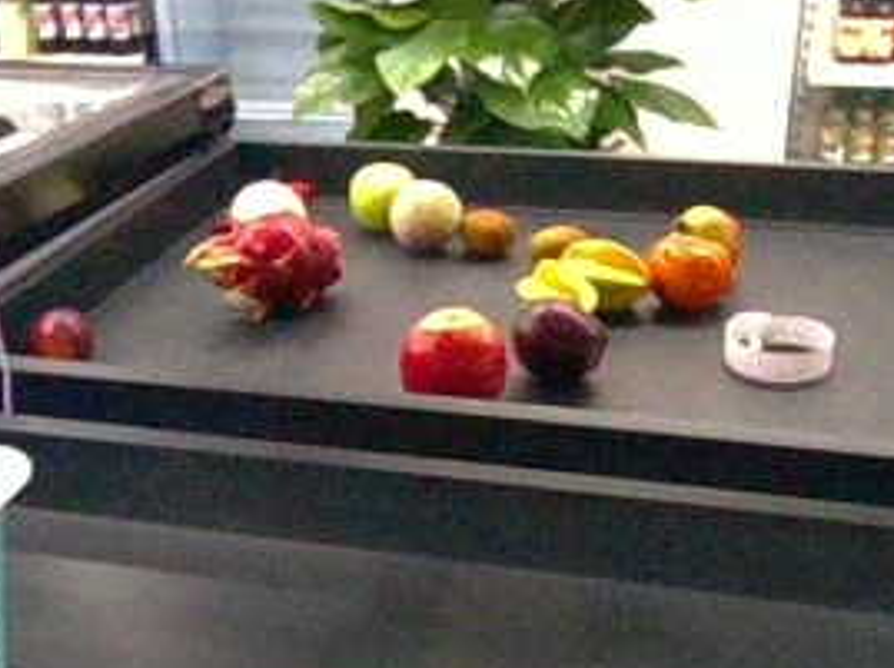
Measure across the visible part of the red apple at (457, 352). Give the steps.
True size ≈ 9.2 cm
Endpoints: (400, 352), (506, 352)
Size in the image = 506 − 400 = 106 px
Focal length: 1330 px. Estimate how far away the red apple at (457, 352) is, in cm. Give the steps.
Depth = focal length × true size ÷ size in the image = 1330 × 9.2 ÷ 106 = 115.4 cm
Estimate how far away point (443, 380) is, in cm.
114.1
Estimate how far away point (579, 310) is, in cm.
119.3
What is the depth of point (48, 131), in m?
1.435
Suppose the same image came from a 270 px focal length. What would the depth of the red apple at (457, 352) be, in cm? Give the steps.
Depth = focal length × true size ÷ size in the image = 270 × 9.2 ÷ 106 = 23.4 cm
